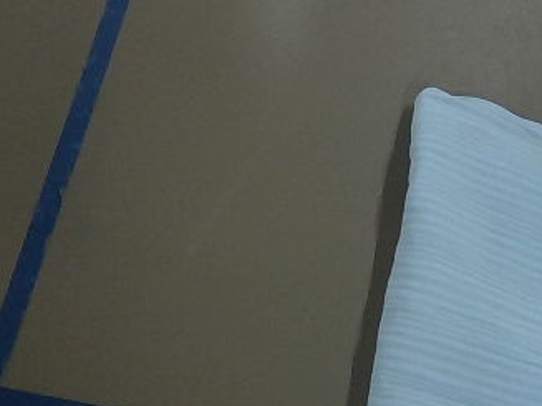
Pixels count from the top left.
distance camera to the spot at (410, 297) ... 37.9 cm
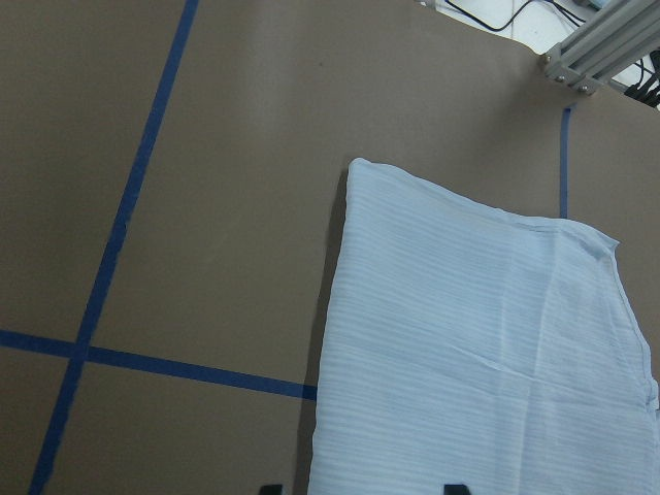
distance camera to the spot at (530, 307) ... 44.4 cm
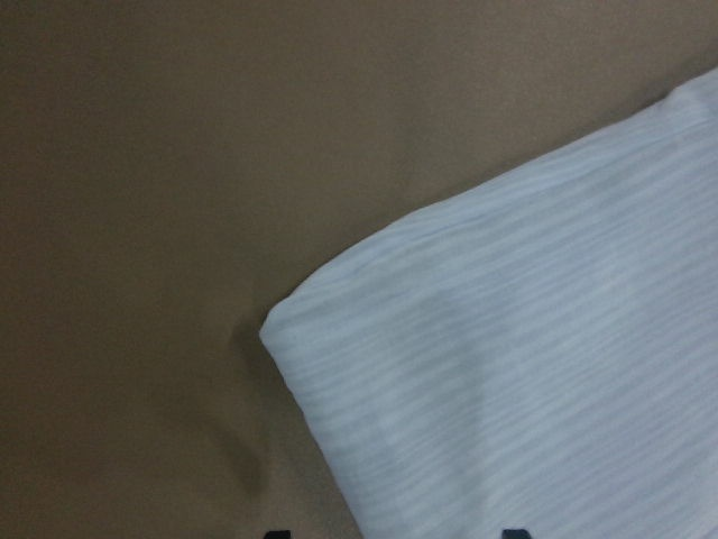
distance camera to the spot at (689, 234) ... 18.4 cm
